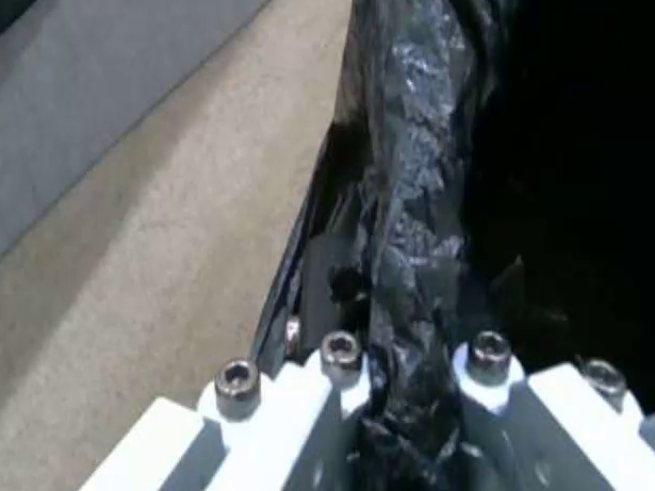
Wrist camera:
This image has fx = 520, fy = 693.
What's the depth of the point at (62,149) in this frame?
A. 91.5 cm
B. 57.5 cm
B
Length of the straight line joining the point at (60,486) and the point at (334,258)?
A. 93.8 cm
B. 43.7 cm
B
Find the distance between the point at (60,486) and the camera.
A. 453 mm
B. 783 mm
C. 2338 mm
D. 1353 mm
A
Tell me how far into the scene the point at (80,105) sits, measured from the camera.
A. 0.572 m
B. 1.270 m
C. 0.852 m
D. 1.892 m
A
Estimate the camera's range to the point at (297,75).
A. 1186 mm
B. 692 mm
B
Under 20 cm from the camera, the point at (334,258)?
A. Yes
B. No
A
